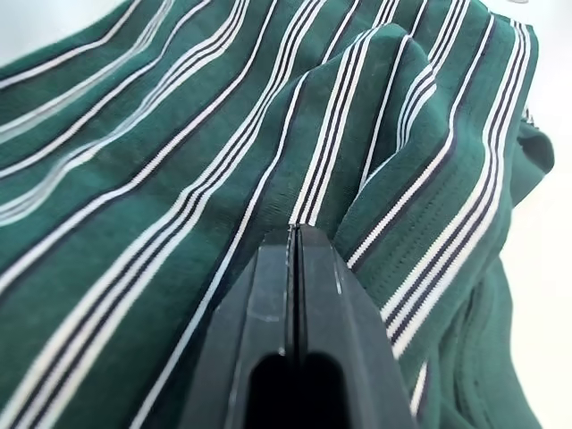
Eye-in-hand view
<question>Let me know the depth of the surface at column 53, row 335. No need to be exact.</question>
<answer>9 centimeters.</answer>
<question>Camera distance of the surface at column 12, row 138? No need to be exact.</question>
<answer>14 centimeters.</answer>
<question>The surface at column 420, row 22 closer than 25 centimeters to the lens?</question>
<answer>Yes.</answer>
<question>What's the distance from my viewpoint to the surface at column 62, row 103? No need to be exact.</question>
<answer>14 centimeters.</answer>
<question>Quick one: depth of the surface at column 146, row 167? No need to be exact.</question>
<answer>11 centimeters.</answer>
